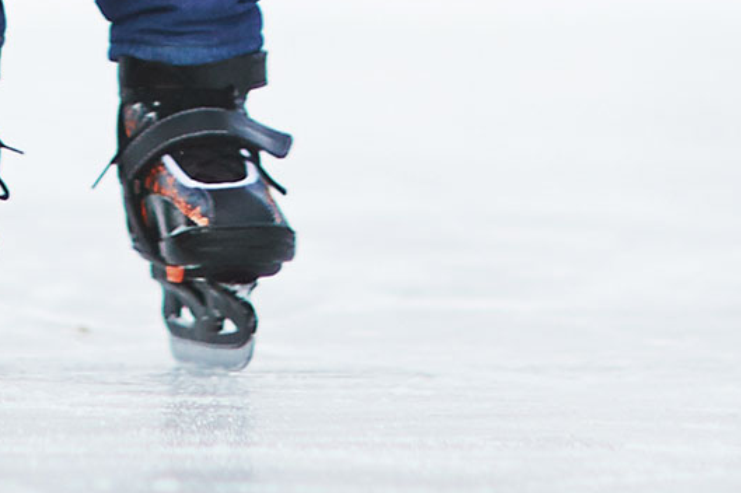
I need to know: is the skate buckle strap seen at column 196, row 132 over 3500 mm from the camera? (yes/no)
no
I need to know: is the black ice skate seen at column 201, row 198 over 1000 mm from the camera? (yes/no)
yes
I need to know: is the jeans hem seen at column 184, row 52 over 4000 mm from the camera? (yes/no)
no
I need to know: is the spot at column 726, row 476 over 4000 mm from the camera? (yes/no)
no
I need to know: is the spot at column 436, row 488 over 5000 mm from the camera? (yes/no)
no
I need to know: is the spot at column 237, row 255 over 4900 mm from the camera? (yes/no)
no
